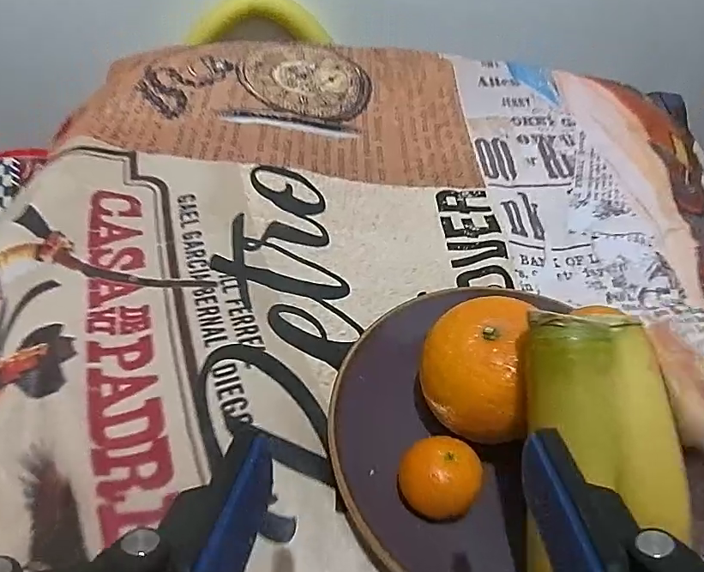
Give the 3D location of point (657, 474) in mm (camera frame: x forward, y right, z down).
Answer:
(174, 120, 75)

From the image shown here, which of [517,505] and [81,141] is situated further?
[81,141]

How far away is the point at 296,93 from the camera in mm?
456

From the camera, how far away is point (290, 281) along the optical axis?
318mm

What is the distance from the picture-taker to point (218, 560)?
2.85 inches

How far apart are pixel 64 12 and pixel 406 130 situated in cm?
106.0

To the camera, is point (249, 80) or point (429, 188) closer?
point (429, 188)

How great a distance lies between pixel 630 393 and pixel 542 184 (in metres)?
0.270

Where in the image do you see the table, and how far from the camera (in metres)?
[141,310], 0.284 metres

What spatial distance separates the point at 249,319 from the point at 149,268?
81mm

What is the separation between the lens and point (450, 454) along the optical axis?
19.5cm

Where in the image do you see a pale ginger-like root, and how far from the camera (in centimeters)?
[698,392], 23.9 centimeters

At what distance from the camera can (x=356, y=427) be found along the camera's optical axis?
21.8cm

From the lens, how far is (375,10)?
1134mm

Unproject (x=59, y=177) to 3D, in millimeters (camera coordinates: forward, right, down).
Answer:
(323, -206, -77)

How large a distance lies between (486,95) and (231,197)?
0.285 m

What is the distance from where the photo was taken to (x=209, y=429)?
225mm

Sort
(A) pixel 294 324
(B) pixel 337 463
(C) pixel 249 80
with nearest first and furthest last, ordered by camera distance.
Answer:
(B) pixel 337 463 → (A) pixel 294 324 → (C) pixel 249 80

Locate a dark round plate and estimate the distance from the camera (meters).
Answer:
(382, 422), 0.227 meters

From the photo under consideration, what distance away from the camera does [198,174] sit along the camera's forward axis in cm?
37.6
